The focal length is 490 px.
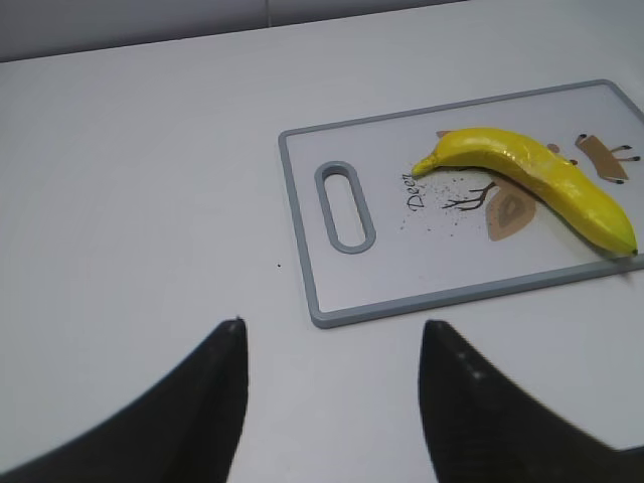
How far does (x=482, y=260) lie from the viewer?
401mm

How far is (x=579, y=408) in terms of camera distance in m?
0.333

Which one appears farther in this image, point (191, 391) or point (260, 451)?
point (260, 451)

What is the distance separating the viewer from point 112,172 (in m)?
0.495

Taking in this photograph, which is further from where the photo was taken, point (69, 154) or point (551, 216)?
point (69, 154)

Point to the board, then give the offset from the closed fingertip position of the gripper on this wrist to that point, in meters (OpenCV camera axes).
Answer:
[403, 293], offset (0.059, 0.020, 0.266)

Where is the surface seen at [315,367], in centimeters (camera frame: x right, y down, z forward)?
(-0.7, 10.2, 35.8)

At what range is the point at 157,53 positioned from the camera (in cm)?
62.6

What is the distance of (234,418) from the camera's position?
10.6cm

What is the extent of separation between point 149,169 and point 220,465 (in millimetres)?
440

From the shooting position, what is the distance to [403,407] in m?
0.337

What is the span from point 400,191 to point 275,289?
5.79 inches

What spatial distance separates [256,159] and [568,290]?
0.304 m

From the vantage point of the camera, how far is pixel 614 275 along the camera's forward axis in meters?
0.394

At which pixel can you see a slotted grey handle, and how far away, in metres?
(344, 206), 0.448 metres

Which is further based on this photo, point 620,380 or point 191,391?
point 620,380

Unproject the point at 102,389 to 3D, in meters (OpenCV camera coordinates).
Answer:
(-0.159, 0.117, 0.355)

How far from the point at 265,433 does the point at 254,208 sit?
0.200 m

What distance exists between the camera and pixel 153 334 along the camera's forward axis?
0.381 m
